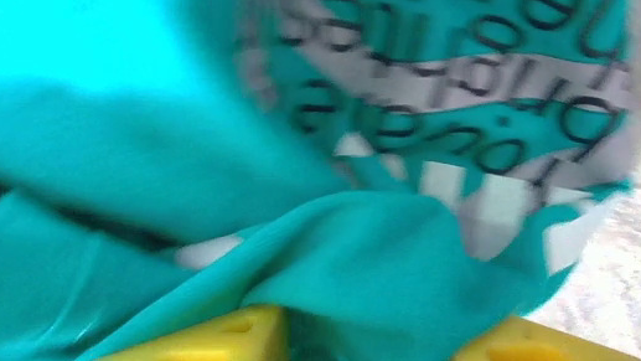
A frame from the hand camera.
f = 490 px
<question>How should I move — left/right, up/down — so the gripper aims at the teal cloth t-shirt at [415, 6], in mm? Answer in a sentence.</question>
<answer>Lining the jaws up with the teal cloth t-shirt at [415, 6] requires a translation of 14 millimetres right and 51 millimetres up.</answer>
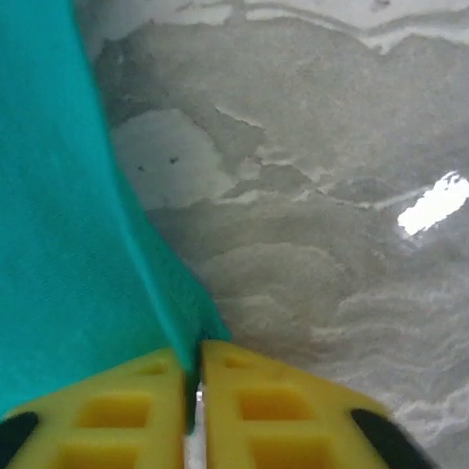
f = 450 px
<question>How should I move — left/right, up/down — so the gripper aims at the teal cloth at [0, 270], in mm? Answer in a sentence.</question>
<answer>Lining the jaws up with the teal cloth requires a translation of 40 millimetres left and 19 millimetres up.</answer>
